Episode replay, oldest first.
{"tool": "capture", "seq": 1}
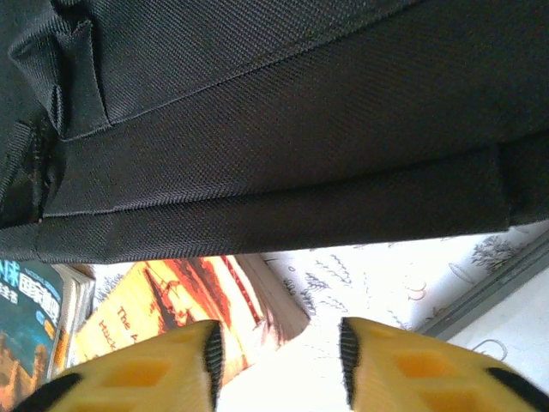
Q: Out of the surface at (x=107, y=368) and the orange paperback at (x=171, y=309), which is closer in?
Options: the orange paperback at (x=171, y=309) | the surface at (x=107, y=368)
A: the surface at (x=107, y=368)
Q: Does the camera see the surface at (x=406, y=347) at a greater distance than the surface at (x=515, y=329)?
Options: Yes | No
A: No
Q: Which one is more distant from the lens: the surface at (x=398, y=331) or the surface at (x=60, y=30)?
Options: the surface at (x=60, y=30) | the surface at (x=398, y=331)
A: the surface at (x=60, y=30)
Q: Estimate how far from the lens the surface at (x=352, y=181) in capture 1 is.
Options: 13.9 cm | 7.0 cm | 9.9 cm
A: 9.9 cm
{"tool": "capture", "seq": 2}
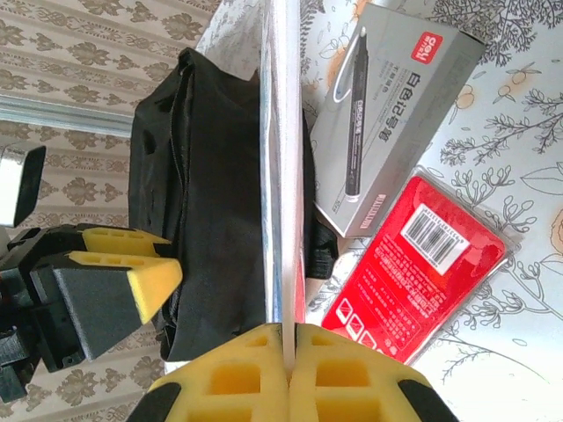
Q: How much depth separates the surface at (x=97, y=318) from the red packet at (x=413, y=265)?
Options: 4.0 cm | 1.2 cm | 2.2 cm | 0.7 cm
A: 4.0 cm
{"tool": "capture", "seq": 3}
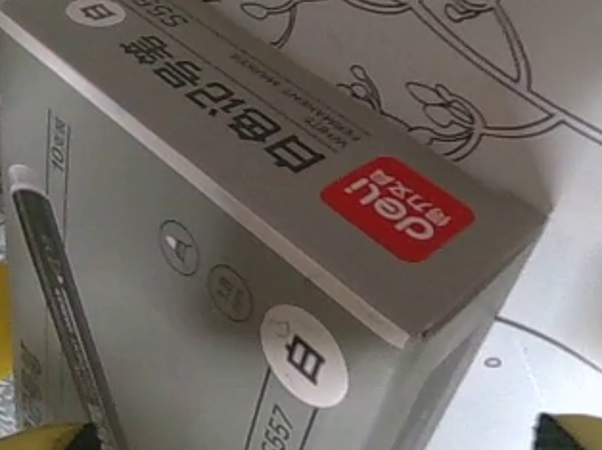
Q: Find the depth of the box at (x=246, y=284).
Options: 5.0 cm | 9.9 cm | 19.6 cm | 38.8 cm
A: 9.9 cm
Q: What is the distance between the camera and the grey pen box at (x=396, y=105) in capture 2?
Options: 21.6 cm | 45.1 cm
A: 21.6 cm
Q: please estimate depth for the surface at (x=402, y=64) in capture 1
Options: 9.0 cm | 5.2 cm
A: 9.0 cm
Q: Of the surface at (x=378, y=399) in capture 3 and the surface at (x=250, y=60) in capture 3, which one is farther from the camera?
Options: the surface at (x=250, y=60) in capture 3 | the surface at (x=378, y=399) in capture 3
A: the surface at (x=250, y=60) in capture 3
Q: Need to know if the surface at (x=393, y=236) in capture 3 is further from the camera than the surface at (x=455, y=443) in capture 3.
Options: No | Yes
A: No
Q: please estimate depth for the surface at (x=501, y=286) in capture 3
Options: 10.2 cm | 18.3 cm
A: 10.2 cm
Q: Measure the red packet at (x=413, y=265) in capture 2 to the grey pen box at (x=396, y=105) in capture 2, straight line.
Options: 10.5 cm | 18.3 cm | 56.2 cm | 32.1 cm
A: 10.5 cm
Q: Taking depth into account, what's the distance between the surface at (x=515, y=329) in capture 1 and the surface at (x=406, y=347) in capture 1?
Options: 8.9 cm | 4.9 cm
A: 8.9 cm
